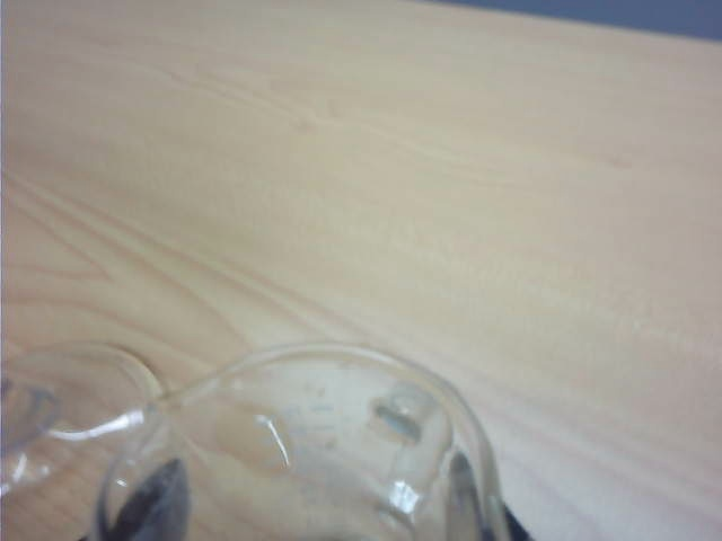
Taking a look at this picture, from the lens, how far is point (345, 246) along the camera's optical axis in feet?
0.71

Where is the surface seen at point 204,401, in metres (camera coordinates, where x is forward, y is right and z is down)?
(0.160, -0.051, 0.041)

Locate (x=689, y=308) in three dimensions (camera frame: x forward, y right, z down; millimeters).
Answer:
(185, 116, 14)

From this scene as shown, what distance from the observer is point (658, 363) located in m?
0.17

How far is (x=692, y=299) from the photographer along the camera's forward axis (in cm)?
18.8

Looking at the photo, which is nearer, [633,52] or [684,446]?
[684,446]

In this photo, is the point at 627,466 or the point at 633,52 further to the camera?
the point at 633,52

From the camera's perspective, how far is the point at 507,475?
14.4cm

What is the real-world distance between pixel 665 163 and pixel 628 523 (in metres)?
0.18

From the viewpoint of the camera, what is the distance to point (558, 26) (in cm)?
39.4

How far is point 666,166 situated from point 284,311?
0.20 metres

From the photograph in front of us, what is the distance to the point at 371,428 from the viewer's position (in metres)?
0.15

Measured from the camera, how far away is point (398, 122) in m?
0.29

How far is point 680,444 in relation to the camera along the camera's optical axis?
0.486ft

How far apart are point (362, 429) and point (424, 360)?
0.119ft

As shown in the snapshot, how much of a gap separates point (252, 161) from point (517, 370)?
0.571 ft

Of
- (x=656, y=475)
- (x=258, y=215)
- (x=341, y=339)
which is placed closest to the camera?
(x=656, y=475)

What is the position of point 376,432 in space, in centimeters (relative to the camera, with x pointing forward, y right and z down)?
(14.8, 0.3, 4.7)

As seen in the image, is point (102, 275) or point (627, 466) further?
point (102, 275)

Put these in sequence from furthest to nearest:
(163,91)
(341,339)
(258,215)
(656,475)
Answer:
(163,91) > (258,215) > (341,339) > (656,475)

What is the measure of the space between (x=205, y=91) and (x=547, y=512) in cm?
30.9

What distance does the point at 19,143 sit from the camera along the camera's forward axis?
0.29 meters

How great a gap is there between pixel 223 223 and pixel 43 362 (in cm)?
8.9
